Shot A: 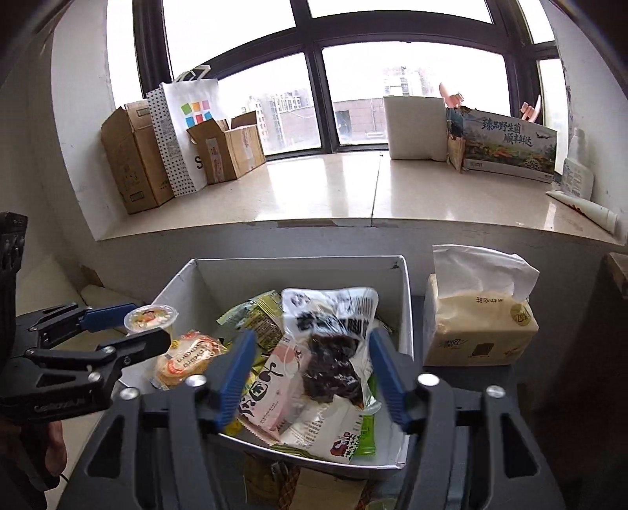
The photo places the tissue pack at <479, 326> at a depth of 7.8 inches.
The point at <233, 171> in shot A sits 26.5 inches from the camera.
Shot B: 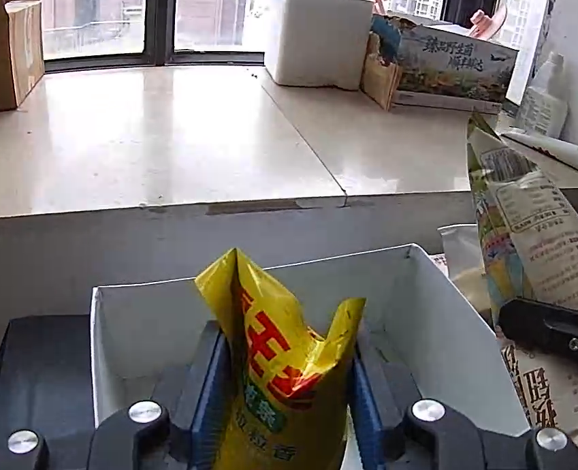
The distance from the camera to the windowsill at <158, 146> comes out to 18.6 inches.
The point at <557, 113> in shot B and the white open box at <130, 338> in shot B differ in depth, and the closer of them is the white open box at <130, 338> in shot B.
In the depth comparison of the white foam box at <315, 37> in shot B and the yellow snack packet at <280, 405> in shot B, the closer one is the yellow snack packet.
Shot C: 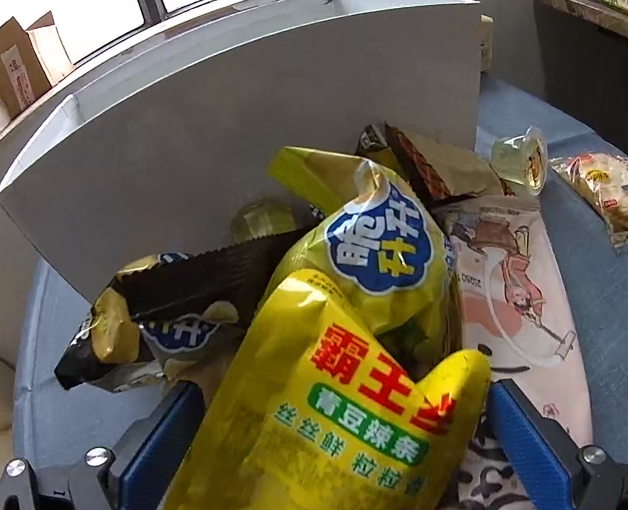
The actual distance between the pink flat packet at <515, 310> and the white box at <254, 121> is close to 5.8 inches.
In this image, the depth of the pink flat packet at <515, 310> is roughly 4.9 inches.
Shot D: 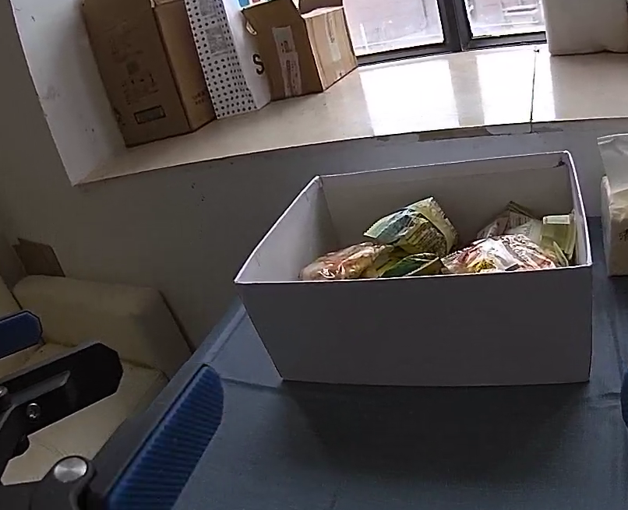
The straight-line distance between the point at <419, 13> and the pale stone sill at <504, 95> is 20.8 inches.
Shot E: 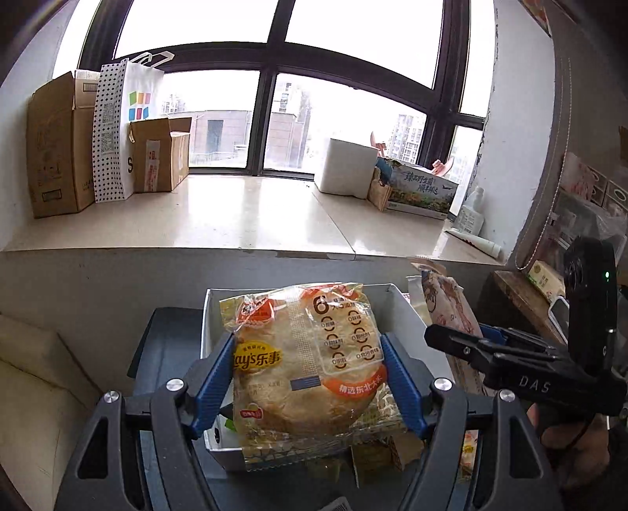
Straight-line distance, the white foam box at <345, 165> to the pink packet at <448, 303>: 24.9 inches.
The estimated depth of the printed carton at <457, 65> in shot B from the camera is 27.9 inches.
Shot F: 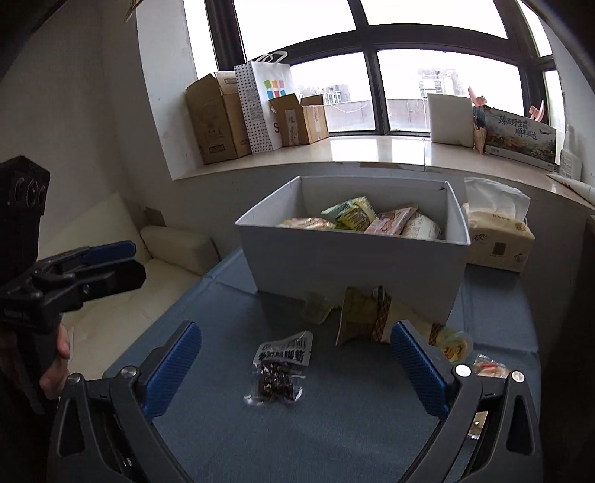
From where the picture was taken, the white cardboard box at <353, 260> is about 9.6 inches away.
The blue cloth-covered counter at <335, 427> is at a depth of 6.8 inches.
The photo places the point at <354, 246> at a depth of 9.2 inches.
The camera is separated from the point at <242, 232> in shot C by 7.4 inches.
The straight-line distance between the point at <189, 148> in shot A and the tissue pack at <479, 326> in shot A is 32.9 inches.
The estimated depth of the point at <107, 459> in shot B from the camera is 2.6 inches.
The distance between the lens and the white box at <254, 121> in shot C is 6.1 inches.
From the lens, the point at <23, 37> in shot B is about 21.3 inches away.
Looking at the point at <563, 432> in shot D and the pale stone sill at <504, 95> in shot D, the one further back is the pale stone sill at <504, 95> in shot D.
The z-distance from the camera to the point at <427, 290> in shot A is 11.6 inches.
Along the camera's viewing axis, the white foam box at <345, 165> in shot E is 27.3 inches out.
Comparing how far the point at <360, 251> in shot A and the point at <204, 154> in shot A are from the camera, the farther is the point at <204, 154> in shot A.
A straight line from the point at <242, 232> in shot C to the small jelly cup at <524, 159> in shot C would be 7.0 inches long.
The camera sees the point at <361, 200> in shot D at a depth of 21.8 inches.
